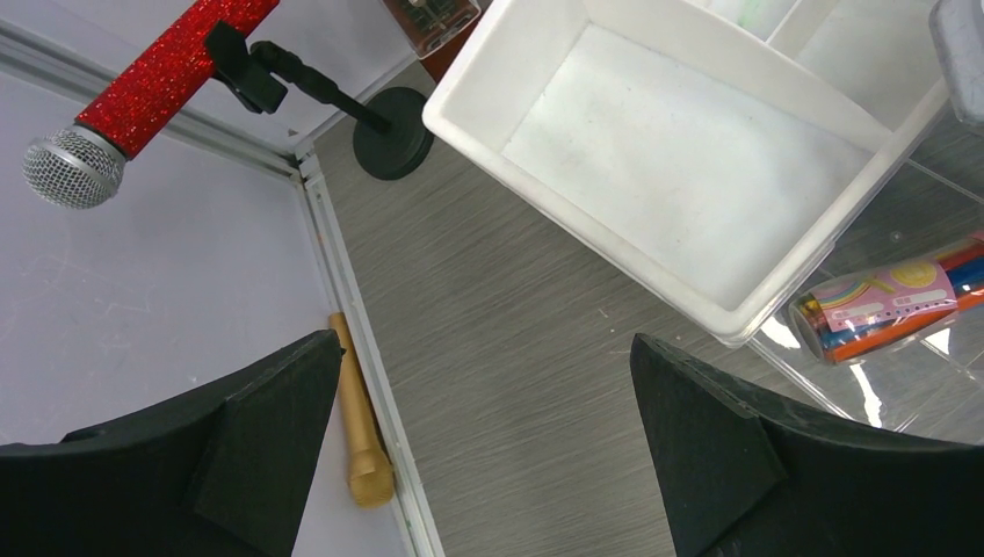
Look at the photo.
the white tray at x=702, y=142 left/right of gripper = right
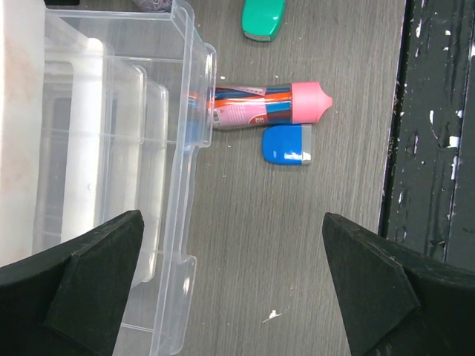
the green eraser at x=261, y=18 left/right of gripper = right
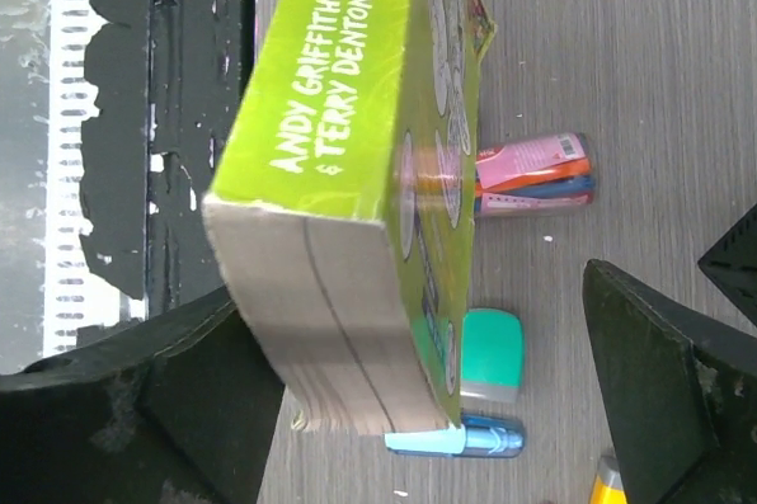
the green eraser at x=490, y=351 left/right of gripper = right
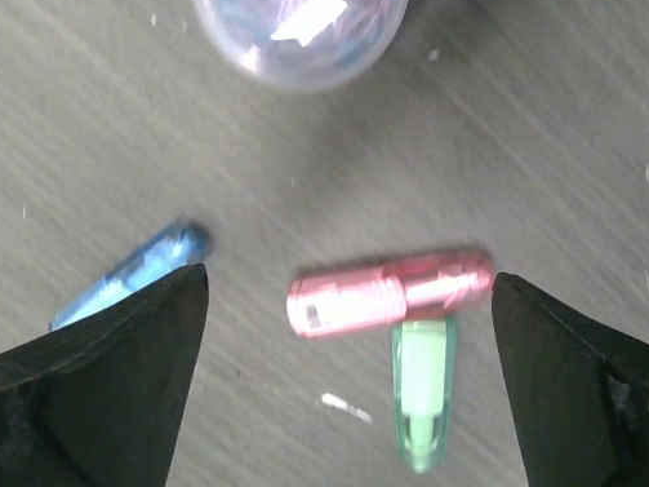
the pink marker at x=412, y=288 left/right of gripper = right
